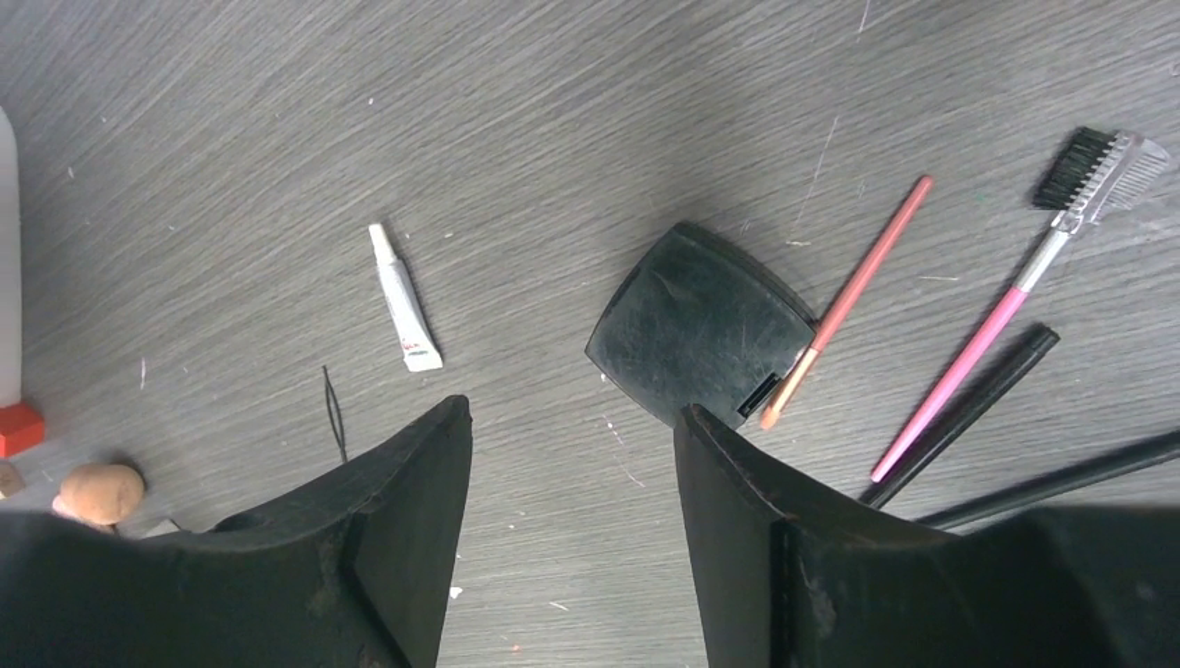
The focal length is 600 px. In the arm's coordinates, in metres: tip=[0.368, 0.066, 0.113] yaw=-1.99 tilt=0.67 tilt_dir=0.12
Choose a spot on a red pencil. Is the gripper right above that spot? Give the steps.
Red pencil: at (903, 216)
Where the gripper would land: (656, 327)
Offset right in the picture ≈ 0.077 m
Offset up in the picture ≈ 0.042 m
Picture right, in the arm's axes = (cos(yaw), sin(yaw)) = (cos(-1.99), sin(-1.99)) = (-0.407, -0.913)
Picture up, in the arm's axes = (-sin(yaw), cos(yaw)) = (0.913, -0.407)
Move = offset right · picture right + offset up · picture up = 0.077 · (-0.407, -0.913) + 0.042 · (0.913, -0.407) = (0.007, -0.087) m
Goal = tip + move = (0.368, 0.066) + (0.007, -0.087) = (0.375, -0.021) m
Length of the move = √(0.007² + (-0.087)²) = 0.087 m
Lined up (within 0.02 m)? 0.087 ≥ 0.02, so no
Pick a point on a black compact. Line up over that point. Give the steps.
Black compact: at (702, 334)
Where the gripper would land: (656, 327)
Offset right in the picture ≈ 0.017 m
Offset up in the picture ≈ -0.001 m
Picture right, in the arm's axes = (cos(yaw), sin(yaw)) = (cos(-1.99), sin(-1.99)) = (-0.407, -0.913)
Picture up, in the arm's axes = (-sin(yaw), cos(yaw)) = (0.913, -0.407)
Move = offset right · picture right + offset up · picture up = 0.017 · (-0.407, -0.913) + (-0.001) · (0.913, -0.407) = (-0.008, -0.015) m
Goal = tip + move = (0.368, 0.066) + (-0.008, -0.015) = (0.360, 0.051) m
Length of the move = √((-0.008)² + (-0.015)²) = 0.017 m
Lined up before the move (within 0.02 m)? 0.017 < 0.02, so yes
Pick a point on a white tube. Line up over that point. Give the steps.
White tube: at (419, 351)
Where the gripper would land: (656, 327)
Offset right in the picture ≈ -0.117 m
Offset up in the picture ≈ -0.029 m
Picture right, in the arm's axes = (cos(yaw), sin(yaw)) = (cos(-1.99), sin(-1.99)) = (-0.407, -0.913)
Picture up, in the arm's axes = (-sin(yaw), cos(yaw)) = (0.913, -0.407)
Move = offset right · picture right + offset up · picture up = -0.117 · (-0.407, -0.913) + (-0.029) · (0.913, -0.407) = (0.021, 0.119) m
Goal = tip + move = (0.368, 0.066) + (0.021, 0.119) = (0.389, 0.185) m
Length of the move = √(0.021² + 0.119²) = 0.121 m
Lined up before the move (within 0.02 m)? 0.121 ≥ 0.02, so no
